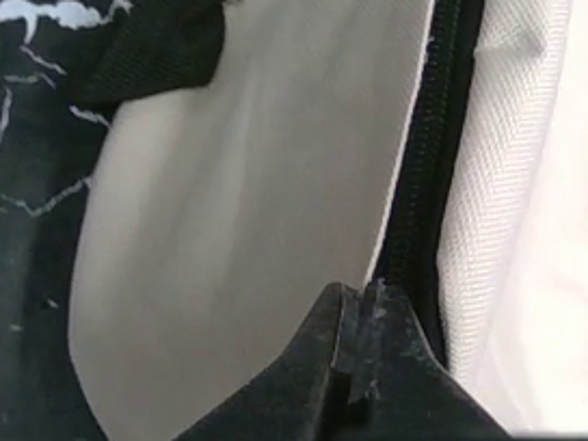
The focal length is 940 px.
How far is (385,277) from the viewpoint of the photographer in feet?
0.50

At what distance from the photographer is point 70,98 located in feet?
0.94

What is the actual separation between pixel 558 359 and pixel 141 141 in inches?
4.76

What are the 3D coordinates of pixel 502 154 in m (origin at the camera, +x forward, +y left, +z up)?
(0.154, -0.035, 0.011)

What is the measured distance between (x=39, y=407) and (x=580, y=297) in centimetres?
15.0

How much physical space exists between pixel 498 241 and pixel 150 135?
0.12 metres

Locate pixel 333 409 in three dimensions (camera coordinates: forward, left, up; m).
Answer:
(0.092, -0.004, -0.018)

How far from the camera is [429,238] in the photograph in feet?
0.51

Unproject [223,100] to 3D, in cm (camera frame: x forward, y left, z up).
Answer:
(23.3, 1.6, 2.9)

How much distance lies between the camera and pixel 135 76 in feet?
0.81

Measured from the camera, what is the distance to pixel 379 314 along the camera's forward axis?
0.407ft

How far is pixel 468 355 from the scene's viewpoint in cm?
14.9

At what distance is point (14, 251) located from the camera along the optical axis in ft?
0.90

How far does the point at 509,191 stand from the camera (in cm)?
15.4

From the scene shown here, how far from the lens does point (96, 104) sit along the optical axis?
11.20 inches
